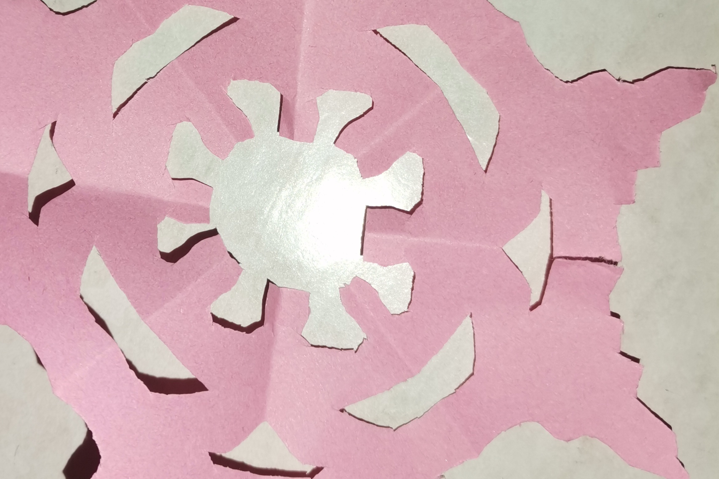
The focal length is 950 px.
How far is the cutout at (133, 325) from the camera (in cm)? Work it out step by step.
Endpoints: (88, 255), (184, 379)
Real span: about 3.8 cm
Span in pixels = sqrt((184 - 88)^2 + (379 - 255)^2) = 157 px
Distance = focal length * real span / span in pixels = 950 * 3.8 / 157 = 23.0 cm
